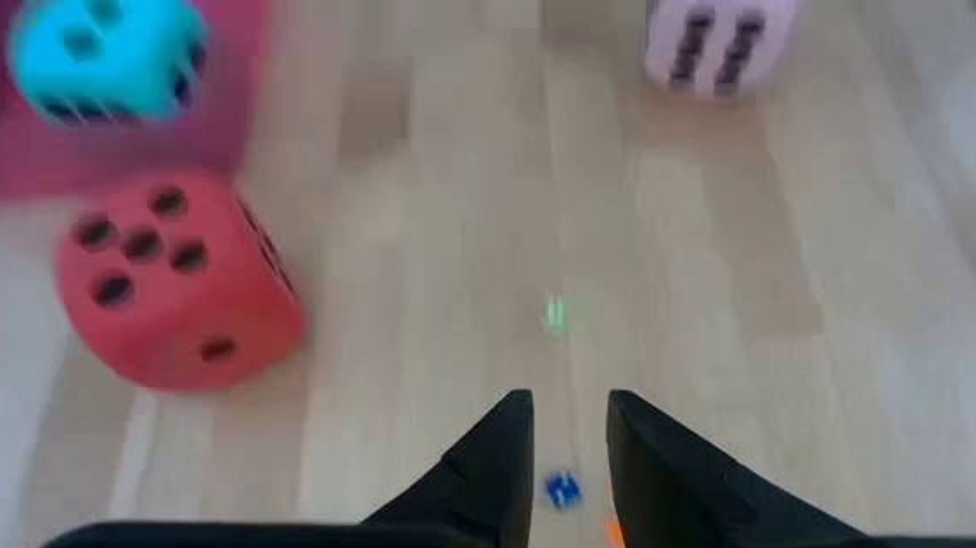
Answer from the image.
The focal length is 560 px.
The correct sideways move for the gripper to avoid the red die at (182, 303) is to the right.
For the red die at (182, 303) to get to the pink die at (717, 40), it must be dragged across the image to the right.
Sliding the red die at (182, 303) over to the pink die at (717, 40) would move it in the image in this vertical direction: up.
